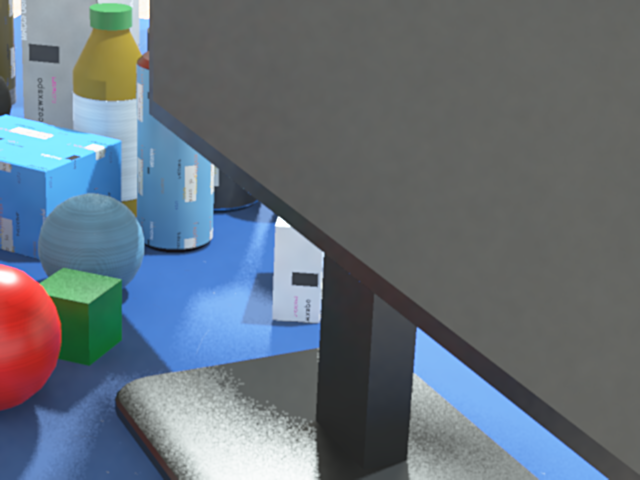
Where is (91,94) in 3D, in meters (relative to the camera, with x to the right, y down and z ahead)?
(-0.161, -0.103, 1.039)

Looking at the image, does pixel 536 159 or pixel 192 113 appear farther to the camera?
pixel 192 113

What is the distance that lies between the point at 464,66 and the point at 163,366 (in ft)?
1.118

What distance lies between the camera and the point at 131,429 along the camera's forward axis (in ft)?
2.525

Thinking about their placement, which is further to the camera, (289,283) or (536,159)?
(289,283)

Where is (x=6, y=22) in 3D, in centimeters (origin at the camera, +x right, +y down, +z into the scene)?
(-27.8, -19.3, 130.3)

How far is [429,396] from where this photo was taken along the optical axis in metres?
0.810

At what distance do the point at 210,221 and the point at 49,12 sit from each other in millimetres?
235

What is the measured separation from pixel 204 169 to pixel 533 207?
0.482m

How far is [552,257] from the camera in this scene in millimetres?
542

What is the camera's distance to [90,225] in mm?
902

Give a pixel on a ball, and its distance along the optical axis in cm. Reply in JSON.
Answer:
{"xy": [92, 238], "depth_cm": 90.0}

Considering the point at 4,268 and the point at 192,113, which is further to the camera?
the point at 192,113

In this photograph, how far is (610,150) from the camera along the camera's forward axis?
50.2 centimetres

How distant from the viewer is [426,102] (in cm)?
61.1

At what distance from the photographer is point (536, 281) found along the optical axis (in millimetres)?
553

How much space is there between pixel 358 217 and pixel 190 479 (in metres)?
0.155

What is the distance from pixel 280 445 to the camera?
2.467 ft
